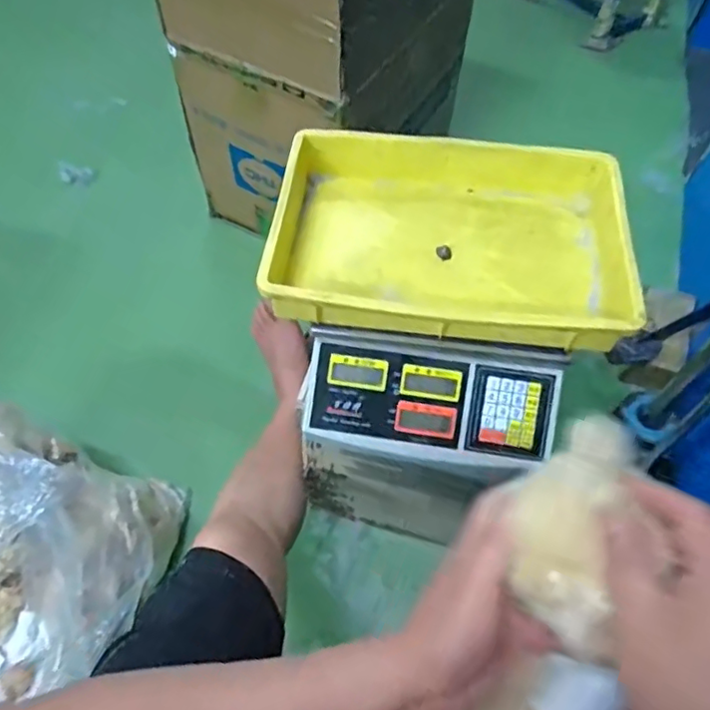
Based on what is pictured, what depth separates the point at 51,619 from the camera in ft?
2.518

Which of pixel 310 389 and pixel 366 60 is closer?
pixel 310 389

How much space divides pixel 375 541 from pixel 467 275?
523 mm

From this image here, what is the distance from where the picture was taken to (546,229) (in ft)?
2.159

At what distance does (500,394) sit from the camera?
23.58 inches

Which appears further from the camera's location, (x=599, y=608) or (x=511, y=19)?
(x=511, y=19)

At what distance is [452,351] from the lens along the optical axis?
1.970 feet

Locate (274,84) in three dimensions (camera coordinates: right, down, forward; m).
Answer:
(-0.131, -0.441, 0.943)

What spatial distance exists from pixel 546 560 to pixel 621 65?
5.827 ft

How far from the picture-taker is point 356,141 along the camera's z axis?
0.670m

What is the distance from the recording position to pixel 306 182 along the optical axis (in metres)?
0.693

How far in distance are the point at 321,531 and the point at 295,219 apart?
20.99 inches

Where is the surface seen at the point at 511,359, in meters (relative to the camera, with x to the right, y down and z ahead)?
(0.159, 0.005, 0.590)

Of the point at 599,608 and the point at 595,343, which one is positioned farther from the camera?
the point at 595,343

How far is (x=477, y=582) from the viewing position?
350 millimetres

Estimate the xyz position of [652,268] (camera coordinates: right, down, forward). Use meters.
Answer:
(0.651, -0.189, 1.268)

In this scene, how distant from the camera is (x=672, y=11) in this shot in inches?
67.62

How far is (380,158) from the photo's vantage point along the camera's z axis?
679mm

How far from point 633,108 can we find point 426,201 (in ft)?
4.131

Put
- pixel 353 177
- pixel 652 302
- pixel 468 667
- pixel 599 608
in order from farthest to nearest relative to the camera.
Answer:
pixel 652 302 → pixel 353 177 → pixel 468 667 → pixel 599 608

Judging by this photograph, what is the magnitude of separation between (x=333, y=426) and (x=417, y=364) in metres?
0.110

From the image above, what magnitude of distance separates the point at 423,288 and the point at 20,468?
0.524 m

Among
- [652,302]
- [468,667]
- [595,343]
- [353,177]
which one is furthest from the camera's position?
[652,302]
